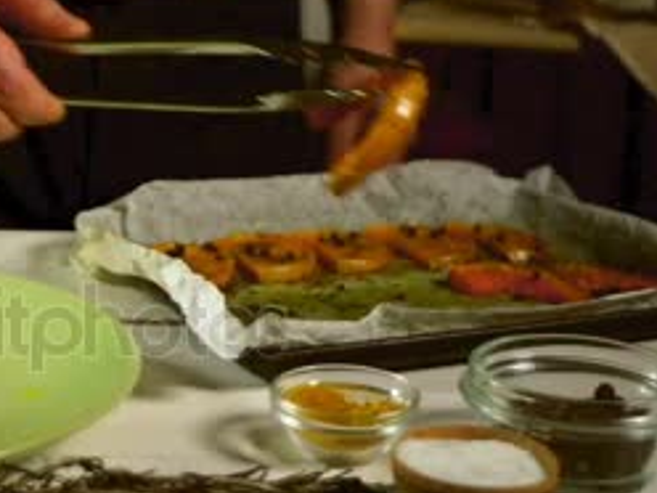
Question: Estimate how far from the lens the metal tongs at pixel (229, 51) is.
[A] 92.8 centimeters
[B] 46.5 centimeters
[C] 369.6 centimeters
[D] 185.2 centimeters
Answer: A

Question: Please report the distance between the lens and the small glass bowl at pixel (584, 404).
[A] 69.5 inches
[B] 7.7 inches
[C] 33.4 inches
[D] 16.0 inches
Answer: C

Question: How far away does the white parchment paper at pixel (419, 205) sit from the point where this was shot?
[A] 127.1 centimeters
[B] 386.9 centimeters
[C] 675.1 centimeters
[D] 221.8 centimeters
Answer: A

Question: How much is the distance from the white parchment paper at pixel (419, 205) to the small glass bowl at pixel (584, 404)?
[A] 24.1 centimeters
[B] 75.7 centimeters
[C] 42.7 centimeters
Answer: C

